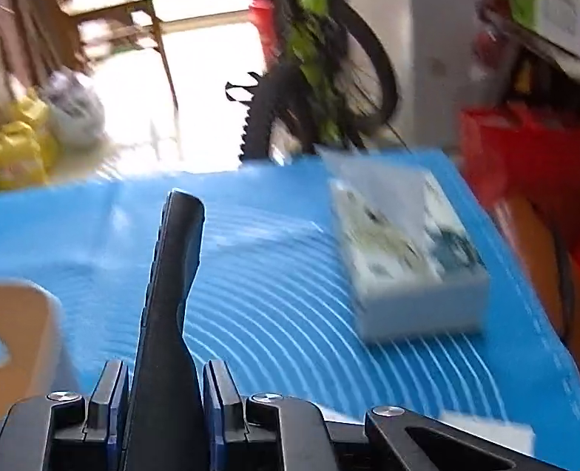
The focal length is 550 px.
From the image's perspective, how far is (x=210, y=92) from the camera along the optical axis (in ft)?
7.017

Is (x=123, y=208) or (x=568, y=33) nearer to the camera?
(x=123, y=208)

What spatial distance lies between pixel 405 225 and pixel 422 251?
3.0 centimetres

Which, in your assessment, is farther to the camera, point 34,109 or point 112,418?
point 34,109

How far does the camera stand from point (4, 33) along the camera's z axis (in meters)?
1.607

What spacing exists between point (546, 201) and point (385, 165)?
74.1cm

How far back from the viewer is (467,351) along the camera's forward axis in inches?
14.27

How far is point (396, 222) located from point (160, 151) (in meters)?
1.479

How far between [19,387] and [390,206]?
10.00 inches

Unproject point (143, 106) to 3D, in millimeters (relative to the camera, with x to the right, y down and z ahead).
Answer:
(-550, -500, 2042)

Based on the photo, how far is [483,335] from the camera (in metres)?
0.374

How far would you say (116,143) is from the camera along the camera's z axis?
180.1 centimetres

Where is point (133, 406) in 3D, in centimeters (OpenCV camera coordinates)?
(-3.2, 3.6, 10.8)

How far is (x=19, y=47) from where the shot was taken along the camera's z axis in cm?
169.6

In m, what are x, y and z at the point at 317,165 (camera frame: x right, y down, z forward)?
(0.030, -0.073, 0.585)

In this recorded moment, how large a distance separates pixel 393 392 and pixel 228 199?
0.900ft

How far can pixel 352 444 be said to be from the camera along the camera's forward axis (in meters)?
0.089

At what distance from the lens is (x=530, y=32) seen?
38.18 inches

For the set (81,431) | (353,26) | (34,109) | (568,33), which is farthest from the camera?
(34,109)

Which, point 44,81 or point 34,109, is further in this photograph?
point 44,81

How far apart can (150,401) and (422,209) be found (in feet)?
0.827

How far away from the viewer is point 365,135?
1576 mm

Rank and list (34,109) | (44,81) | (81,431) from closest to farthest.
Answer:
(81,431), (34,109), (44,81)
